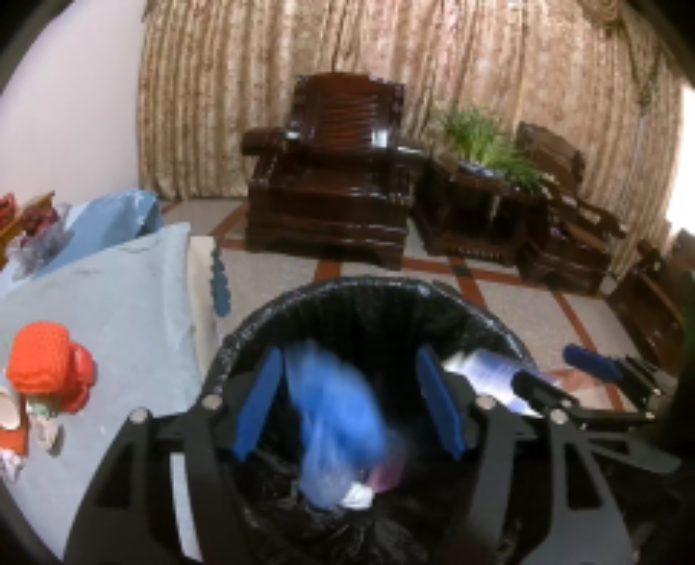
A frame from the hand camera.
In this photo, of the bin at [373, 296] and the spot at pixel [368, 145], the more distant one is the spot at pixel [368, 145].
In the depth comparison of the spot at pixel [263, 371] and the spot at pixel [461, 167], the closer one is the spot at pixel [263, 371].
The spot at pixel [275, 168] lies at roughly 117.3 centimeters from the camera.
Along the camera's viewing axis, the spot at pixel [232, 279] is 115.1 centimeters out.
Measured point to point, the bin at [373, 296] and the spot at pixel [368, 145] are 148.6 centimeters apart.
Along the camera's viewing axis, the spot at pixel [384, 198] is 114.3 centimeters out.
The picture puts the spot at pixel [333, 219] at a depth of 121.1 centimeters.
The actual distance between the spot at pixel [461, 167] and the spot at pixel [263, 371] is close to 154.5 centimeters.
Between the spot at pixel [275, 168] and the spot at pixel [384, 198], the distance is 54.9 centimeters.
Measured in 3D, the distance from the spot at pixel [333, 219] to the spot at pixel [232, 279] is 54.5 centimeters.
